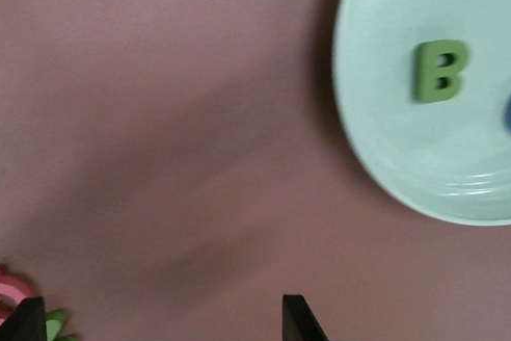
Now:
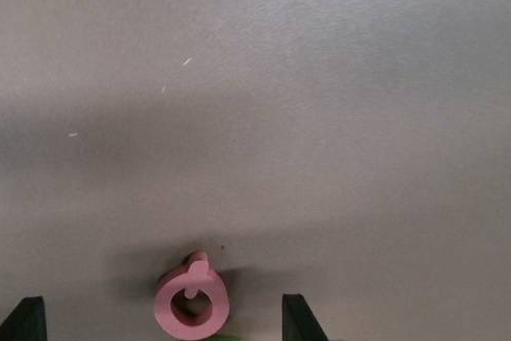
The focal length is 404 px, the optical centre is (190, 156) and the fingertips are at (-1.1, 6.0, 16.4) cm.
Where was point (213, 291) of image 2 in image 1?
[15, 293]
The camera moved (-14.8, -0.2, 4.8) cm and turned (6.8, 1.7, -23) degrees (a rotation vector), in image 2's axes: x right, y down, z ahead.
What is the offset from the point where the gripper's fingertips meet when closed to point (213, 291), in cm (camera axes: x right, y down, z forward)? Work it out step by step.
Same point in image 1: (15, 293)
Lens distortion: small
With the camera's turn undone = (15, 293) rotated by (-6.8, -1.7, 23) degrees = (-58, 262)
Parallax in x = -58 - 213 = -271 px
Pixels from centre = -58 - 190 = -248 px
Depth = (focal length * move right - pixels from centre * move ahead) / parallax = (404 * (-14.8) - (-248) * 4.8) / (-271) = (-5979.2 - (-1190.4)) / (-271) = -4788.8 / (-271) = 17.7 cm
Right of the camera = (x - centre x) * depth / focal length = (213 - 190) * 17.7 / 404 = 1.0 cm
Down from the camera = (y - centre y) * depth / focal length = (291 - 156) * 17.7 / 404 = 5.9 cm
From the fingertips = (right, down, depth) - fingertips = (1.0, 5.9, 17.7) - (-1.1, 6.0, 16.4) = (2.1, -0.1, 1.3) cm
Between the fingers? maybe
